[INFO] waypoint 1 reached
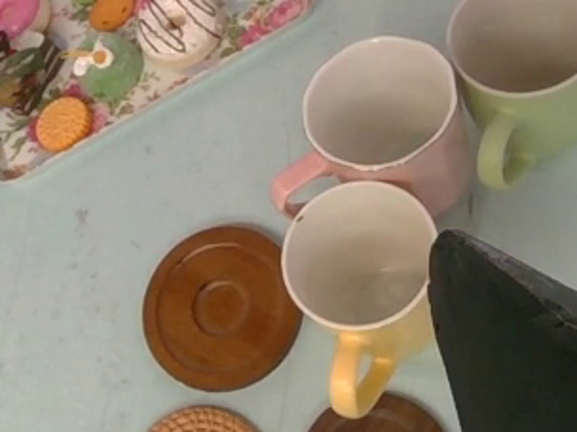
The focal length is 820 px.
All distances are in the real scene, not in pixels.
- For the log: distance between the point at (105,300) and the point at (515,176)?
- The distance from the point at (105,300) to the point at (515,176) is 287 mm.
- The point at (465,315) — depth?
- The point at (465,315) lies at roughly 134 mm from the camera.
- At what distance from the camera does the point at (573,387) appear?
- The distance from the camera to the point at (573,387) is 98 mm.
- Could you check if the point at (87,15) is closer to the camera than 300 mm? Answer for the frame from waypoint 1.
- no
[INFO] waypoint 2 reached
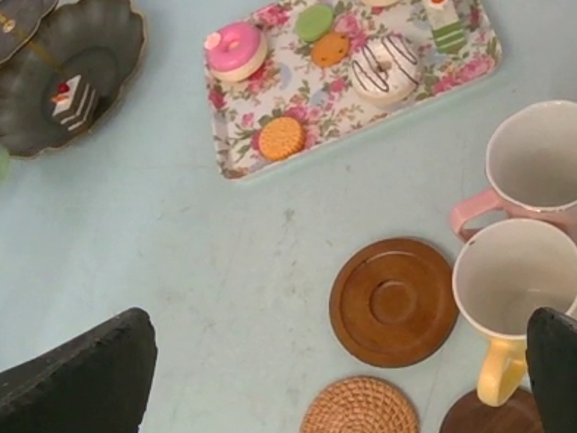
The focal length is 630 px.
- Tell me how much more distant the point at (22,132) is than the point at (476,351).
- Taking the point at (476,351) as the reference, the point at (22,132) is farther away by 342 mm.
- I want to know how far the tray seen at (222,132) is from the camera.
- The tray seen at (222,132) lies at roughly 684 mm from the camera.
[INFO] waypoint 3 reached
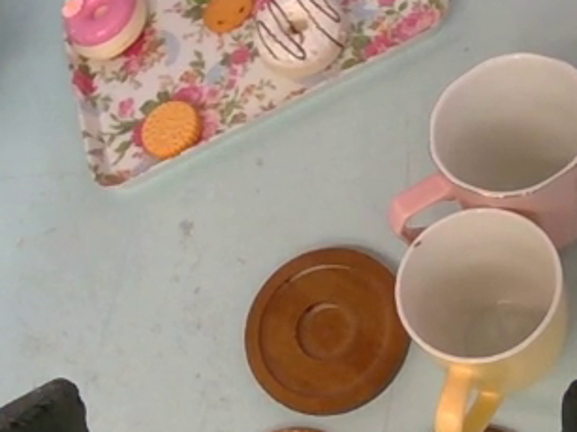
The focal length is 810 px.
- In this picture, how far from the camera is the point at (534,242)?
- In camera coordinates, the point at (534,242) has a depth of 395 mm.
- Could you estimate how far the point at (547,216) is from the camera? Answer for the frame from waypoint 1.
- Measured from the camera, the point at (547,216) is 509 mm away.
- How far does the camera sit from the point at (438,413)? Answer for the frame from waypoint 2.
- The distance between the lens and the point at (438,413) is 465 mm.
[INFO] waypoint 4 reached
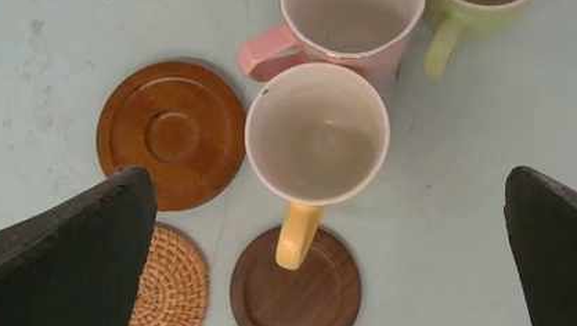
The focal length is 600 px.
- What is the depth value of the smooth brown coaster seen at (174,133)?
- The camera sees the smooth brown coaster seen at (174,133) at a depth of 440 mm.
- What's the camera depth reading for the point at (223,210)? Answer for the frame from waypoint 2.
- The point at (223,210) appears at a camera distance of 645 mm.
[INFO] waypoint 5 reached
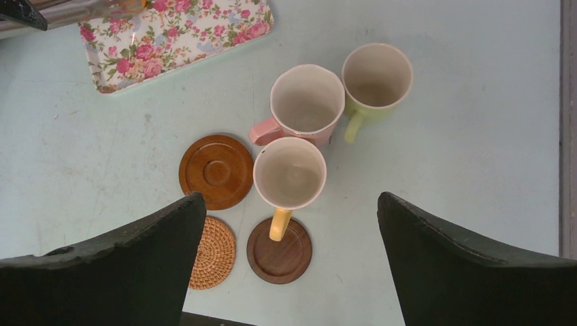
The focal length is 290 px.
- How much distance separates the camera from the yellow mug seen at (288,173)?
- The yellow mug seen at (288,173) is at a depth of 409 mm.
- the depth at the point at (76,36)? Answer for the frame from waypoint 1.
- The distance between the lens and the point at (76,36) is 682 mm.
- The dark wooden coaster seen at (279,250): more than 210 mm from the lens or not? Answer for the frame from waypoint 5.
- yes
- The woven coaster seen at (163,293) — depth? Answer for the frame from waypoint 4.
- Judging by eye, the woven coaster seen at (163,293) is 428 mm from the camera.
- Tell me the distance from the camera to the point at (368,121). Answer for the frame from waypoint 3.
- The point at (368,121) is at a depth of 577 mm.
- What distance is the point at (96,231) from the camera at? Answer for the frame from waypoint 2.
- The image puts the point at (96,231) at a depth of 713 mm.
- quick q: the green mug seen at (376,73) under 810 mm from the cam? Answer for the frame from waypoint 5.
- yes
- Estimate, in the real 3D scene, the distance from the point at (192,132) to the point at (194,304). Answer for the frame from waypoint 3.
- The 3D distance between the point at (192,132) and the point at (194,304) comes to 135 mm.
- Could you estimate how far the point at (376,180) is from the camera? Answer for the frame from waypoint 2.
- The point at (376,180) appears at a camera distance of 580 mm.
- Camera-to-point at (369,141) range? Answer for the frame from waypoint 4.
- The distance between the lens and the point at (369,141) is 372 mm.
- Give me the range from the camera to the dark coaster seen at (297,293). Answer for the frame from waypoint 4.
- The camera's distance to the dark coaster seen at (297,293) comes out to 416 mm.
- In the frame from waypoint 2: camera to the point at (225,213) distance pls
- The point at (225,213) lies at roughly 643 mm from the camera.
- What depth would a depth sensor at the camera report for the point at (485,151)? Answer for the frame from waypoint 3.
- The camera sees the point at (485,151) at a depth of 443 mm.
